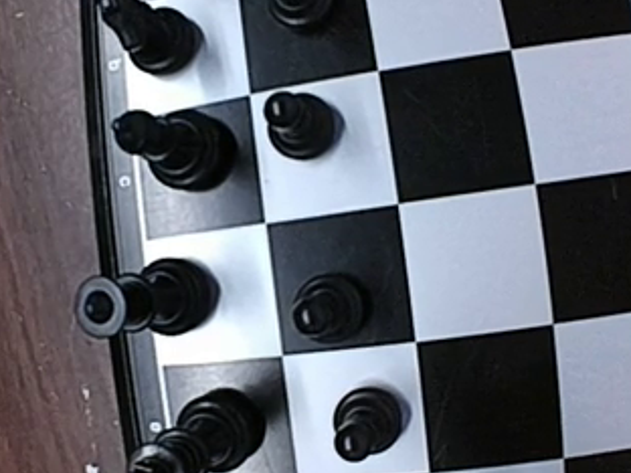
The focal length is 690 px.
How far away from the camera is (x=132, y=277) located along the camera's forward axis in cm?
13.9

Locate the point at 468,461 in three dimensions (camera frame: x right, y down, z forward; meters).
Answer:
(0.036, 0.052, 0.151)

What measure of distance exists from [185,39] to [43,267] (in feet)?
0.271

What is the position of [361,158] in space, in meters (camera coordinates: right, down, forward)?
(0.010, -0.018, 0.157)

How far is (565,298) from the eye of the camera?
0.482 ft

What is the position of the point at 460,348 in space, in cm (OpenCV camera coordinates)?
(3.3, 2.5, 15.2)

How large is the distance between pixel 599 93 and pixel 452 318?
2.42 inches

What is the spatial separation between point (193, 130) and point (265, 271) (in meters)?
0.037

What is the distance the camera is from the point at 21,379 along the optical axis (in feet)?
0.642

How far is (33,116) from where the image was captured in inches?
7.72

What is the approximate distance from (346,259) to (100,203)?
0.217 feet

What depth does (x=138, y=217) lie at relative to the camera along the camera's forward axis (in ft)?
0.554

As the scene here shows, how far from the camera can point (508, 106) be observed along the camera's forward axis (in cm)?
15.0

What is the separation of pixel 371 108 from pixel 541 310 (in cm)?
6.0

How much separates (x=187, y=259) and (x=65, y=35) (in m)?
0.086

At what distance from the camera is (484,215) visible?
0.496ft

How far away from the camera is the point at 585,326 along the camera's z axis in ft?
0.478

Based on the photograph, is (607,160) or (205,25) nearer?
(607,160)

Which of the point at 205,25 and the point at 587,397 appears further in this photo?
the point at 205,25

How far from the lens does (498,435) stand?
0.489 ft
